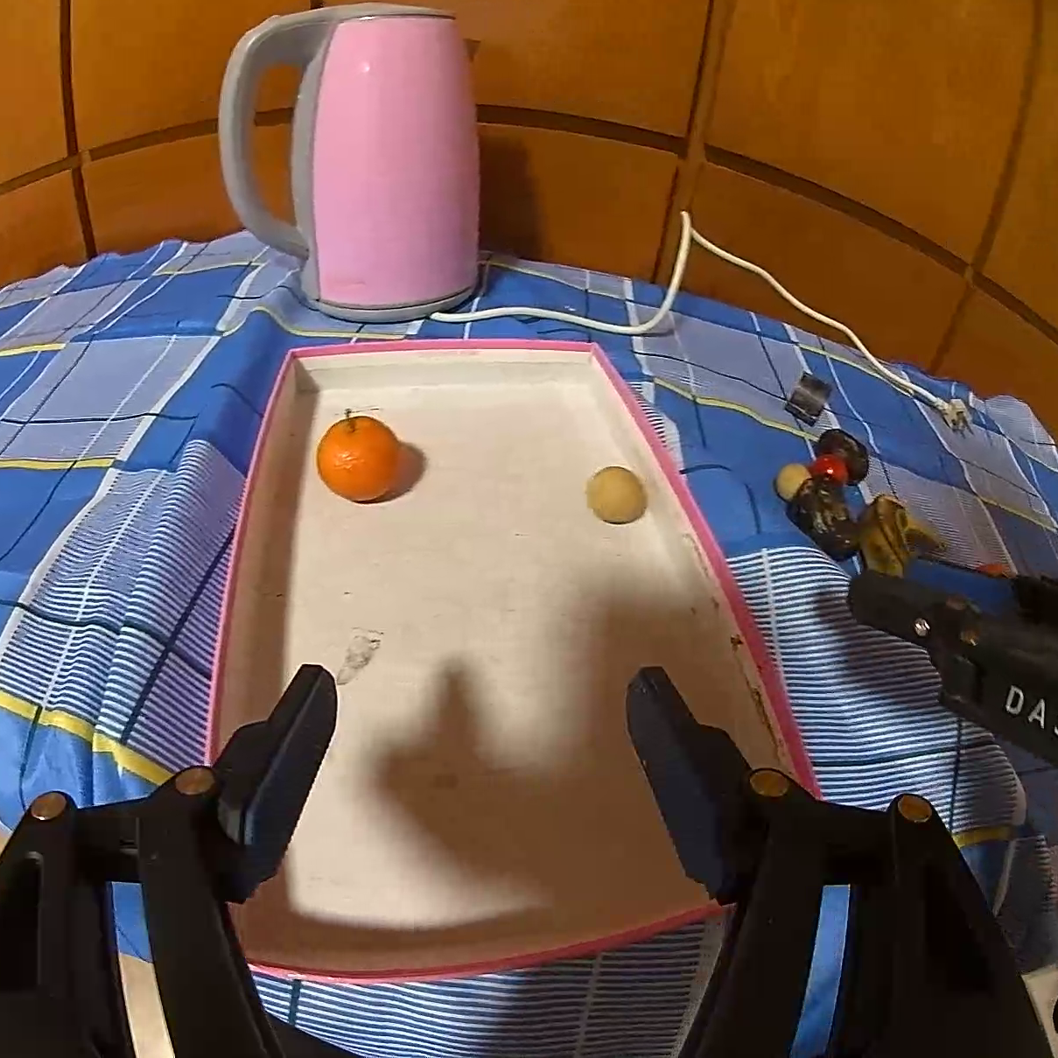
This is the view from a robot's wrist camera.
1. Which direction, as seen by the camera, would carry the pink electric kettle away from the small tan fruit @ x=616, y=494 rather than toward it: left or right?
left
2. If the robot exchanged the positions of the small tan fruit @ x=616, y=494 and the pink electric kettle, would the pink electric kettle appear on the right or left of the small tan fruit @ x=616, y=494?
right
